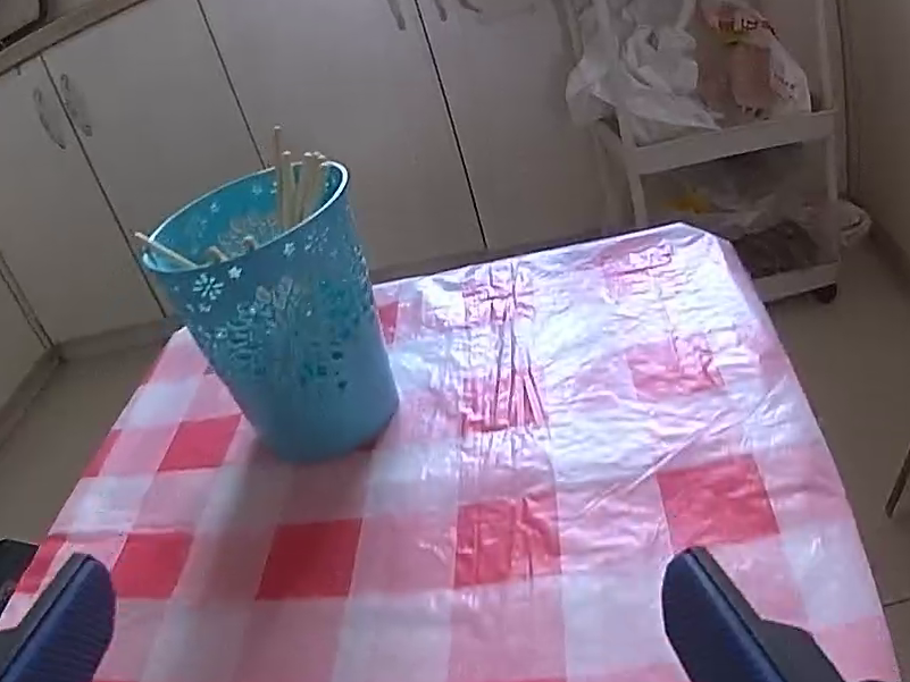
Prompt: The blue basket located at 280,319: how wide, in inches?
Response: Approximately 4.2 inches

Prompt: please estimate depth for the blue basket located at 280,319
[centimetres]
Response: Approximately 37.6 centimetres

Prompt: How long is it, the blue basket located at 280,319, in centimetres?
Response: Approximately 19.2 centimetres

